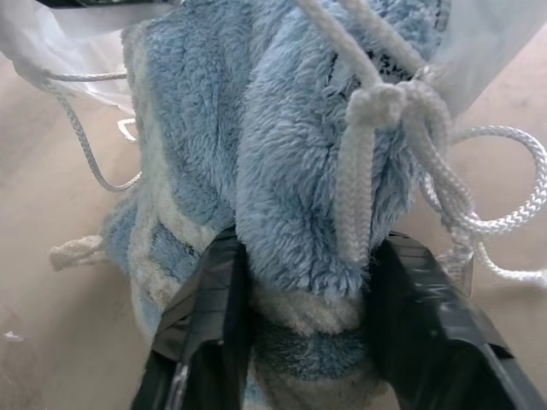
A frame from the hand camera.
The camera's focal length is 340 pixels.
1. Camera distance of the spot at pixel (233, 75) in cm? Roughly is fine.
8 cm
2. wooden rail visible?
no
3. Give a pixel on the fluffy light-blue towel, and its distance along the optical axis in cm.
(283, 170), 7 cm
